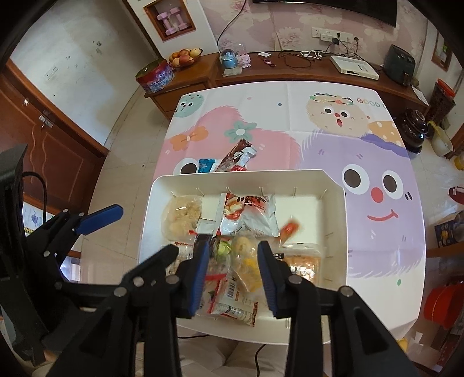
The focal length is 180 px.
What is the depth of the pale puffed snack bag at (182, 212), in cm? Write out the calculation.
Actual size ≈ 8.7 cm
Endpoints: (179, 242), (184, 195)
Apparent size = √((184 - 179)² + (242 - 195)²) = 47 px
Distance from the camera = focal length × actual size / apparent size = 180 × 8.7 / 47 = 33.3 cm
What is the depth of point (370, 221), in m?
0.251
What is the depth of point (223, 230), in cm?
25.9
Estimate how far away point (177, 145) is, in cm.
42.4
